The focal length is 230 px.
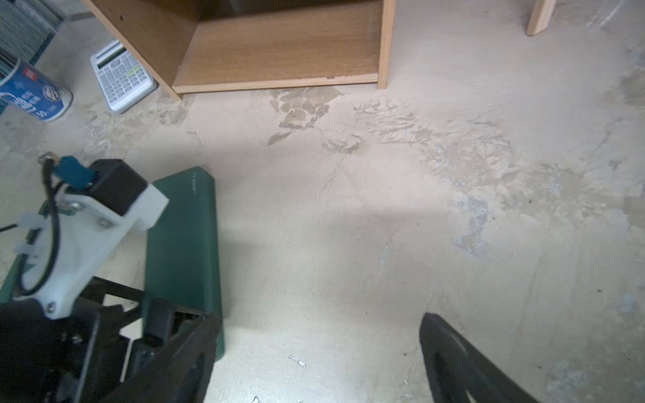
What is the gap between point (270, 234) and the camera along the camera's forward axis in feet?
0.832

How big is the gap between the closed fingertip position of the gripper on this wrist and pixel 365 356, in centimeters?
13.5

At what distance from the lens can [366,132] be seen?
0.279m

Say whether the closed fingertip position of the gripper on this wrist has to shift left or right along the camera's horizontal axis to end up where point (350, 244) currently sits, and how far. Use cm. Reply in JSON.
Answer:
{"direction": "right", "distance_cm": 3.2}

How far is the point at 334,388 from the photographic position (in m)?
0.194

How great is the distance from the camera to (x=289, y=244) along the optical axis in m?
0.246

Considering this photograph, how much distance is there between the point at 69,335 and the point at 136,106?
0.370 m

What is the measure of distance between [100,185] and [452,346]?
0.207 metres

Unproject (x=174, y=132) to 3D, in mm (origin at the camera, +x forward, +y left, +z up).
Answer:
(341, 217, 96)

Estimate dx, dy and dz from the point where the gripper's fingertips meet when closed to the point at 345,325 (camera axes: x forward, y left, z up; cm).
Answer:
(11.4, -2.4, -5.7)

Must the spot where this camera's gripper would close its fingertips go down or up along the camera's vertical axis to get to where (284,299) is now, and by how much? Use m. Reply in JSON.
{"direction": "down", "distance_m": 0.042}

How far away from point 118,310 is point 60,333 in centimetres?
2.7

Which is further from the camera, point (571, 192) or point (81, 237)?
point (571, 192)

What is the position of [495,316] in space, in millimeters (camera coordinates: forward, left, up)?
(192, -151, -92)

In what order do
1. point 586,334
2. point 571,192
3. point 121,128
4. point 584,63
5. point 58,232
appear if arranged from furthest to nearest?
1. point 121,128
2. point 584,63
3. point 571,192
4. point 586,334
5. point 58,232

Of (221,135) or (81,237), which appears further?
(221,135)

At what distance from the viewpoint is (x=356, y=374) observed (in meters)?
0.195

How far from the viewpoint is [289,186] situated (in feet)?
0.891

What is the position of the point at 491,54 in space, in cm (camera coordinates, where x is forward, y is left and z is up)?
(28.7, -22.0, 17.3)

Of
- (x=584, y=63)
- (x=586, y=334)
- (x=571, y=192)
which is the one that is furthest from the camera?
(x=584, y=63)

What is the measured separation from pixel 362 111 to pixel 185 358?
0.285 m

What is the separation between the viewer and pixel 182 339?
78mm

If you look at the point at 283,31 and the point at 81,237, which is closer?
the point at 81,237

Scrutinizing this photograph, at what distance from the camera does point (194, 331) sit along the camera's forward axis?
0.271 ft

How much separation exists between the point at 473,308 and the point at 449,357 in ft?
0.503

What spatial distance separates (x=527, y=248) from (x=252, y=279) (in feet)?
0.869

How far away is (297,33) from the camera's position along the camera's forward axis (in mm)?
337
